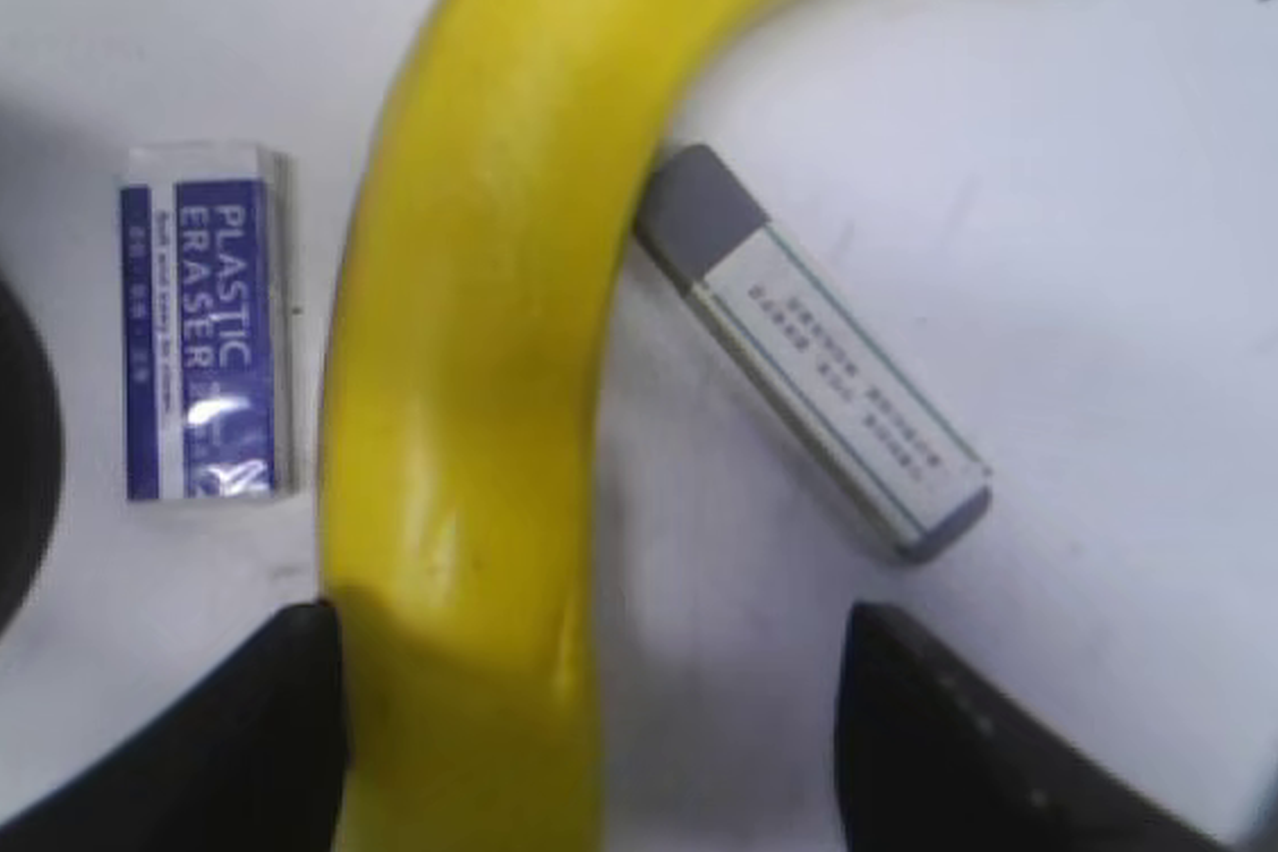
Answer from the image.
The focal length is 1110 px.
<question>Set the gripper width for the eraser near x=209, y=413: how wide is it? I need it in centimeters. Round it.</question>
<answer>2 cm, roughly.</answer>
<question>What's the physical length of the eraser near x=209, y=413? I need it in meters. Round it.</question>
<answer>Maybe 0.05 m.</answer>
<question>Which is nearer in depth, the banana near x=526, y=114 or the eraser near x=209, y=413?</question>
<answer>The banana is in front.</answer>
